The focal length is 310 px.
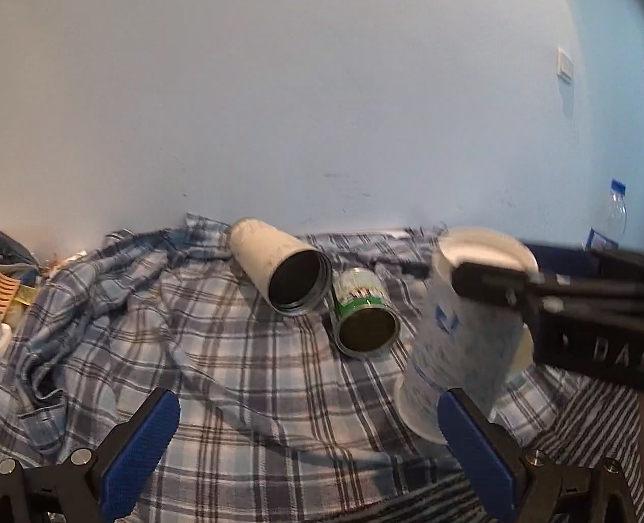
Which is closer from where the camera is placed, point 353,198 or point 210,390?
point 210,390

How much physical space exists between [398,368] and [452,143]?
0.516 meters

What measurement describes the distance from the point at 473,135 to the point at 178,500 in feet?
2.546

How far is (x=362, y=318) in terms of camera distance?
0.290 metres

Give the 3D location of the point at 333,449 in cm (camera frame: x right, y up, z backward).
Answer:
(1.0, -13.5, -19.7)

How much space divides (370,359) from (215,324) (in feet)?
0.579

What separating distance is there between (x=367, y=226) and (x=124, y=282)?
45.3 centimetres

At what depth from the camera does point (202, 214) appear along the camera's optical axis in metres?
0.506

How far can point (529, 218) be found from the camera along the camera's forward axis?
0.788 meters

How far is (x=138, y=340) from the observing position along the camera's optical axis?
29.6 cm

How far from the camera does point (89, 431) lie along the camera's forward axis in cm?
17.5

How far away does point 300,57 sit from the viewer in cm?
43.4

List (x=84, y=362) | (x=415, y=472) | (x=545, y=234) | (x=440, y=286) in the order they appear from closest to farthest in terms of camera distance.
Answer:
1. (x=440, y=286)
2. (x=415, y=472)
3. (x=84, y=362)
4. (x=545, y=234)

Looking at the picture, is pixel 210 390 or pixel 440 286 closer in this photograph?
pixel 440 286

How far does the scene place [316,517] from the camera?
0.151 meters

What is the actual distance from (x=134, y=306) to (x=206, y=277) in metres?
0.114

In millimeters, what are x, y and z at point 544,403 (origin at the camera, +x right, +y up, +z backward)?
(242, -141, -246)

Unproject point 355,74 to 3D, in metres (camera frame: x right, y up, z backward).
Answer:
(0.061, 0.329, -0.474)

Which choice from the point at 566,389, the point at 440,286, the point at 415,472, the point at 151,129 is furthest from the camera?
the point at 151,129

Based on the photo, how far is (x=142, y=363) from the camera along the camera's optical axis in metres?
0.270

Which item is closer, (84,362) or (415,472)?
(415,472)

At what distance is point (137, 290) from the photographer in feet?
1.182

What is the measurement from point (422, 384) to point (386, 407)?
3.95 inches
